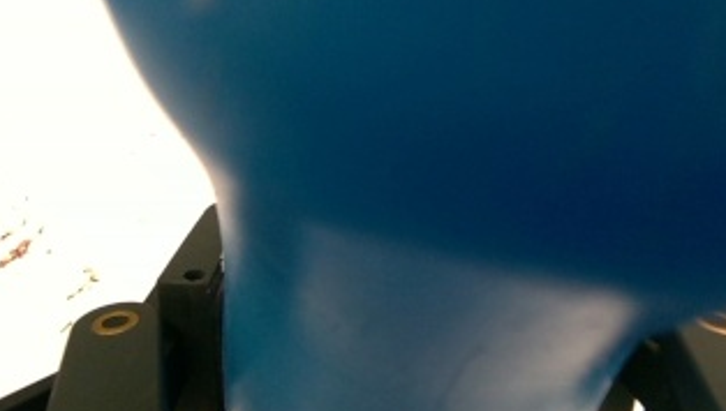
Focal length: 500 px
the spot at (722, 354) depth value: 0.068 m
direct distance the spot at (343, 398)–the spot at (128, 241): 0.158 m
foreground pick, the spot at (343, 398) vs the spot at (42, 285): the spot at (343, 398)
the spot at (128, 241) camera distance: 0.193 m
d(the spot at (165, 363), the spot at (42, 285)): 0.141 m
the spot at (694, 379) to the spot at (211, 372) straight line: 0.068 m
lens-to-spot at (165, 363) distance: 0.066 m
